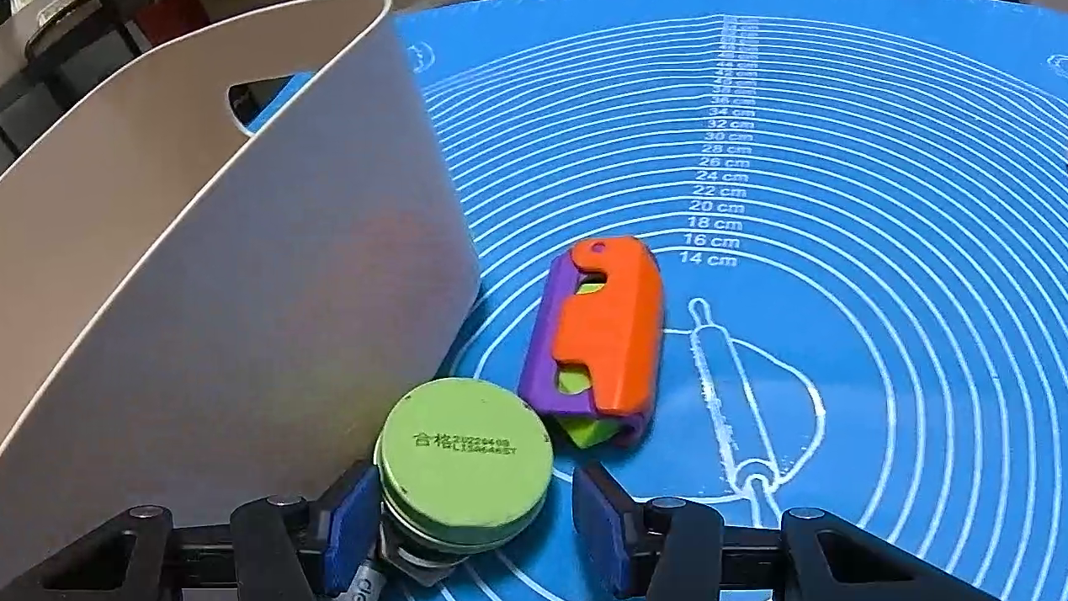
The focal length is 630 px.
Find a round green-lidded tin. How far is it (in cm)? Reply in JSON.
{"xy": [463, 456], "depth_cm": 14.7}
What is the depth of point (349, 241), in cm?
15.7
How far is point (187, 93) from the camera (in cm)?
25.5
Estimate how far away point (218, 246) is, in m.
0.119
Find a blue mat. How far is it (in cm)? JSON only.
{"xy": [869, 212], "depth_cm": 20.4}
